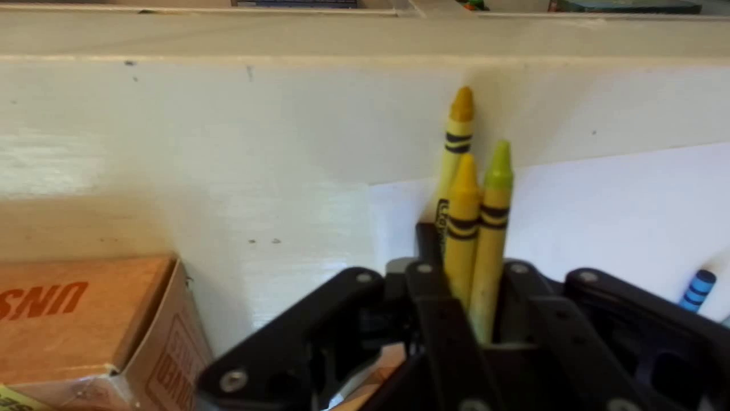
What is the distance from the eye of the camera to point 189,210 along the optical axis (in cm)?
15.6

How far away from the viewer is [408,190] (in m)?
0.159

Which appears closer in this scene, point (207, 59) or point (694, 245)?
point (207, 59)

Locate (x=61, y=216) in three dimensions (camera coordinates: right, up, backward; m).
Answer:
(-0.112, -0.003, -0.153)

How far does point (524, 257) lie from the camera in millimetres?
184

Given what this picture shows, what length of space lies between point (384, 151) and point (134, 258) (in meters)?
0.107

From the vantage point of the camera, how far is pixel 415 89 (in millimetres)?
136

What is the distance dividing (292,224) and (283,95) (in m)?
0.052

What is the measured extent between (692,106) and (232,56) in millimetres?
157

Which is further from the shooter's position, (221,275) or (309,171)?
(221,275)

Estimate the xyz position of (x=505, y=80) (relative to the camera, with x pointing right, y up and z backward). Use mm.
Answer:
(45, 41, -136)

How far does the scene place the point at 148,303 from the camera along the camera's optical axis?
14.6 centimetres

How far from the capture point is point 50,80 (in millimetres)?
125

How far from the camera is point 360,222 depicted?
16.6 centimetres

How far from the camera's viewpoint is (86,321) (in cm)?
13.7

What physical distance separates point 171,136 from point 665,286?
8.95 inches

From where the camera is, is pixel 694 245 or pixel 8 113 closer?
pixel 8 113
